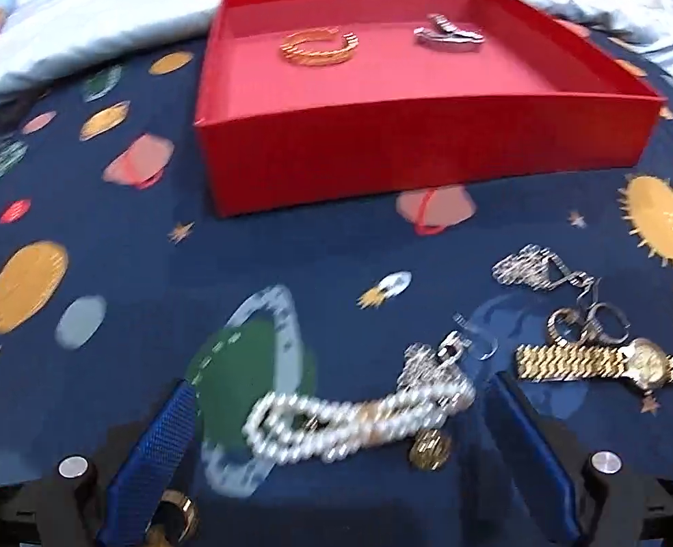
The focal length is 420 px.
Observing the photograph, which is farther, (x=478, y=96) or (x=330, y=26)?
(x=330, y=26)

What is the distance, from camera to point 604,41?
1.158ft

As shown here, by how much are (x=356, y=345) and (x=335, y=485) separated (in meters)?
0.049

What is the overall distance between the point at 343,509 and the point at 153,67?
1.142 feet

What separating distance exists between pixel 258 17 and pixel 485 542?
382mm

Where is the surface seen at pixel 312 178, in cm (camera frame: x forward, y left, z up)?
(17.3, 1.0, 4.0)

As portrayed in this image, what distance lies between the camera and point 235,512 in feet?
0.362

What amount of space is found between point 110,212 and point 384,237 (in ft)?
0.451

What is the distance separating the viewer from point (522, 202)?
18.5 centimetres

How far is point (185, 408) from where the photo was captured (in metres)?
0.106

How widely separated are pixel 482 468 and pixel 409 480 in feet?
0.078

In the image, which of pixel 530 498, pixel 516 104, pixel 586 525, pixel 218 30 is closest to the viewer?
pixel 586 525

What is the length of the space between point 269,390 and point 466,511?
0.245 feet

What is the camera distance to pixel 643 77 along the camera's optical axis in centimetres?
30.4

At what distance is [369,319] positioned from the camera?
0.493ft

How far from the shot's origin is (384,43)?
302 millimetres

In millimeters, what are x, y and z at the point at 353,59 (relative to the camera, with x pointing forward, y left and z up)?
(284, -13, 159)

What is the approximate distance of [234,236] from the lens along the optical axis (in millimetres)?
176

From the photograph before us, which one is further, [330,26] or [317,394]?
[330,26]

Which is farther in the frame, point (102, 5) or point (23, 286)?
point (102, 5)

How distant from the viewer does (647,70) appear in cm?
32.0

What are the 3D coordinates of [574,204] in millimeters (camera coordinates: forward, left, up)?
(184, -119, 34)

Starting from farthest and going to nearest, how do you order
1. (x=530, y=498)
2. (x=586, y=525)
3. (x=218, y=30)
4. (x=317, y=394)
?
(x=218, y=30)
(x=317, y=394)
(x=530, y=498)
(x=586, y=525)
